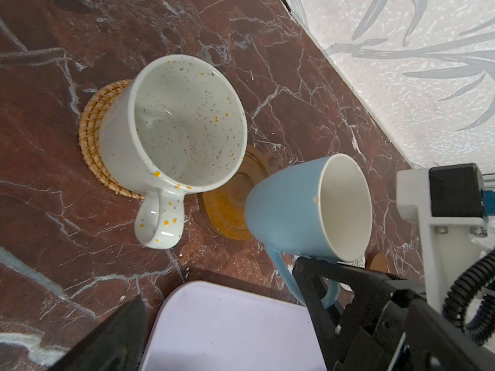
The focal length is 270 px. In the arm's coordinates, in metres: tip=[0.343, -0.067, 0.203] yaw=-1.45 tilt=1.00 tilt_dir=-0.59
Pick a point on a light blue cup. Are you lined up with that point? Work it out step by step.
Light blue cup: at (309, 207)
Going straight down, the gripper lands at: (105, 267)
Error right in the image ≈ 0.092 m
Error up in the image ≈ 0.043 m
Image right, in the arm's axes = (cos(yaw), sin(yaw)) = (cos(-1.45), sin(-1.45)) = (0.121, -0.993)
Image up, in the arm's axes = (-sin(yaw), cos(yaw)) = (0.993, 0.121)
Move = error right · image right + error up · image up = 0.092 · (0.121, -0.993) + 0.043 · (0.993, 0.121) = (0.054, -0.086) m
Target = tip + move = (0.343, -0.067) + (0.054, -0.086) = (0.397, -0.153) m
Distance to move = √(0.054² + (-0.086)²) = 0.102 m
Lined up (within 0.02 m)? 0.102 ≥ 0.02, so no
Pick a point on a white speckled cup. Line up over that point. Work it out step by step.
White speckled cup: at (173, 130)
Going straight down, the gripper lands at: (105, 267)
Error right in the image ≈ 0.039 m
Error up in the image ≈ 0.117 m
Image right, in the arm's axes = (cos(yaw), sin(yaw)) = (cos(-1.45), sin(-1.45)) = (0.121, -0.993)
Image up, in the arm's axes = (-sin(yaw), cos(yaw)) = (0.993, 0.121)
Move = error right · image right + error up · image up = 0.039 · (0.121, -0.993) + 0.117 · (0.993, 0.121) = (0.121, -0.025) m
Target = tip + move = (0.343, -0.067) + (0.121, -0.025) = (0.464, -0.092) m
Distance to move = √(0.121² + (-0.025)²) = 0.124 m
Lined up before moving (within 0.02 m)? 0.124 ≥ 0.02, so no
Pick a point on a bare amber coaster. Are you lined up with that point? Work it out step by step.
Bare amber coaster: at (221, 203)
Going straight down, the gripper lands at: (105, 267)
Error right in the image ≈ 0.105 m
Error up in the image ≈ 0.055 m
Image right, in the arm's axes = (cos(yaw), sin(yaw)) = (cos(-1.45), sin(-1.45)) = (0.121, -0.993)
Image up, in the arm's axes = (-sin(yaw), cos(yaw)) = (0.993, 0.121)
Move = error right · image right + error up · image up = 0.105 · (0.121, -0.993) + 0.055 · (0.993, 0.121) = (0.067, -0.098) m
Target = tip + move = (0.343, -0.067) + (0.067, -0.098) = (0.410, -0.165) m
Distance to move = √(0.067² + (-0.098)²) = 0.119 m
Lined up (within 0.02 m)? 0.119 ≥ 0.02, so no
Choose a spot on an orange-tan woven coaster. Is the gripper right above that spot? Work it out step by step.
Orange-tan woven coaster: at (87, 118)
Going straight down, the gripper lands at: (105, 267)
Error right in the image ≈ -0.029 m
Error up in the image ≈ 0.113 m
Image right, in the arm's axes = (cos(yaw), sin(yaw)) = (cos(-1.45), sin(-1.45)) = (0.121, -0.993)
Image up, in the arm's axes = (-sin(yaw), cos(yaw)) = (0.993, 0.121)
Move = error right · image right + error up · image up = -0.029 · (0.121, -0.993) + 0.113 · (0.993, 0.121) = (0.109, 0.042) m
Target = tip + move = (0.343, -0.067) + (0.109, 0.042) = (0.452, -0.025) m
Distance to move = √(0.109² + 0.042²) = 0.117 m
Lined up (within 0.02 m)? 0.117 ≥ 0.02, so no
